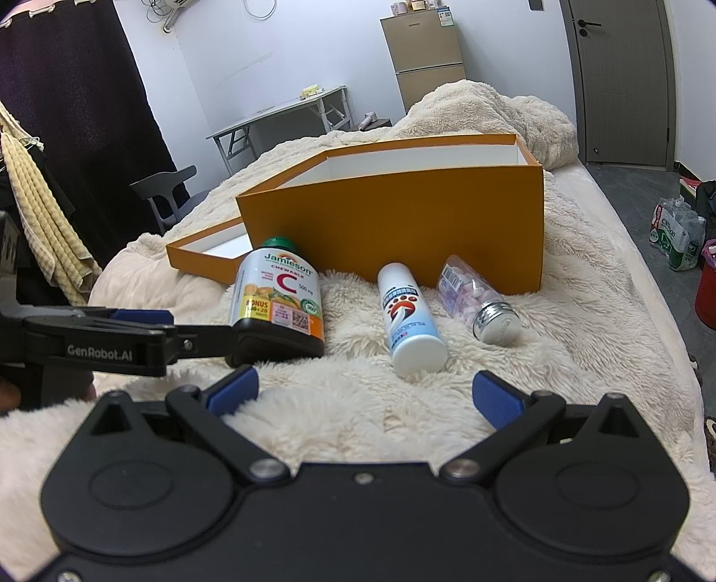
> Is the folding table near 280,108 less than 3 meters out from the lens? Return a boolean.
True
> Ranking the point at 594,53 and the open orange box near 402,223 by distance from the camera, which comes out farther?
The point at 594,53, by depth.
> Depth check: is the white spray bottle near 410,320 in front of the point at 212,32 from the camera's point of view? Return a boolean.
True
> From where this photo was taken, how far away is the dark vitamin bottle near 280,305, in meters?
About 0.235 meters from the camera.
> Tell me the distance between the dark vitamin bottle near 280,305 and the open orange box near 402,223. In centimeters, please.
11.5 centimeters or so.
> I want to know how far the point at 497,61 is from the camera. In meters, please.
Estimated at 1.591 meters.
